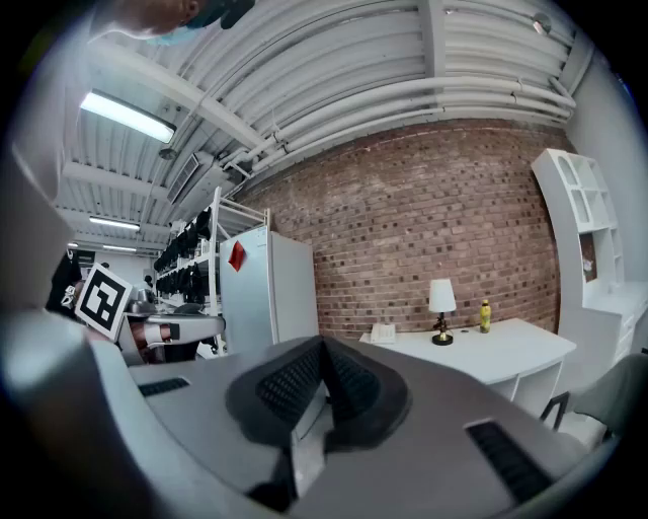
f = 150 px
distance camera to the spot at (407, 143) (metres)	1.135
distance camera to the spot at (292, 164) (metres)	1.644
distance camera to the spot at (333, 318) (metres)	1.274
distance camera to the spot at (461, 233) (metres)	0.932
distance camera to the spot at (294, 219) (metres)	1.529
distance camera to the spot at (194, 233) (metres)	1.170
